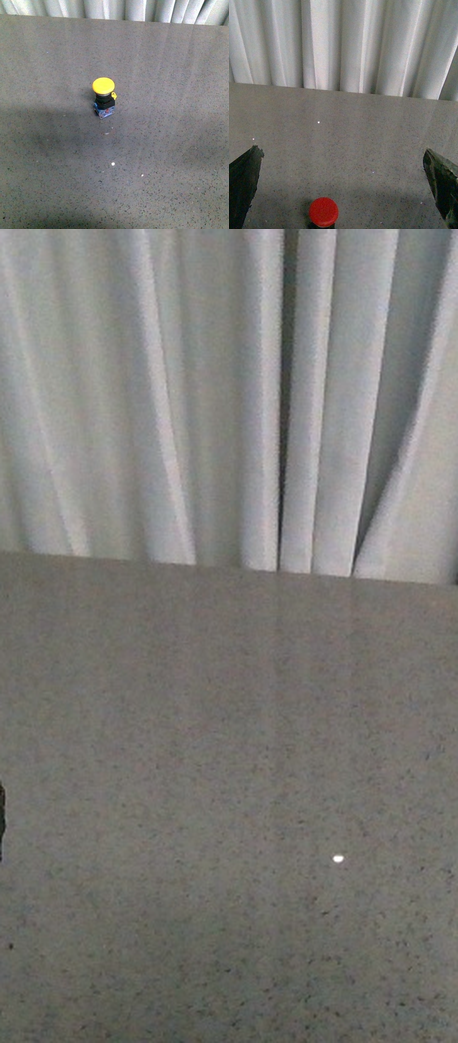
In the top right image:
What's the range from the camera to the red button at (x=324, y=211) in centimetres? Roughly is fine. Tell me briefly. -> 26 centimeters or so.
